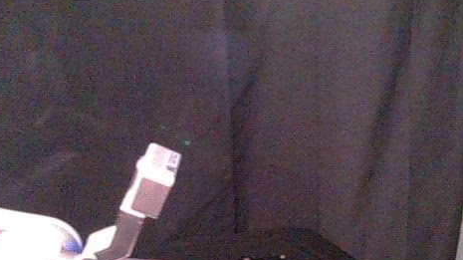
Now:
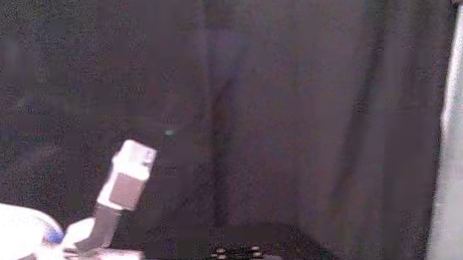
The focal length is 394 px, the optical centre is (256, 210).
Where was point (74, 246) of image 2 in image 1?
[94, 256]
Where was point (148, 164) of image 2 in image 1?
[173, 169]
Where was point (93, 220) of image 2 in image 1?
[114, 229]
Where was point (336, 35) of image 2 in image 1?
[358, 34]
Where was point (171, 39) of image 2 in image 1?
[189, 42]
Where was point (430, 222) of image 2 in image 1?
[459, 226]
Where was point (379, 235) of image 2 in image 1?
[405, 240]
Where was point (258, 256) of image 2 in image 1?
out of view
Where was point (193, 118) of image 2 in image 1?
[212, 122]
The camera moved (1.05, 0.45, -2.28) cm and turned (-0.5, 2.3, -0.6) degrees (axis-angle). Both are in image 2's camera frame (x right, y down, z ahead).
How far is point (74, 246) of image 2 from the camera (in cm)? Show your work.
In image 1: (94, 256)
Lens distortion: small
Without the rotation = (94, 256) rotated by (0.5, -2.3, 0.6) degrees = (75, 251)
Shift in y = 251 - 246 = 5 px, too small to triangulate
Depth ~ 36.1 cm
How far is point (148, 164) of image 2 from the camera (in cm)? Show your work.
In image 1: (173, 169)
Lens distortion: small
Without the rotation = (173, 169) rotated by (0.5, -2.3, 0.6) degrees = (157, 164)
Shift in x = 157 - 148 = 9 px, too small to triangulate
Depth ~ 31.6 cm
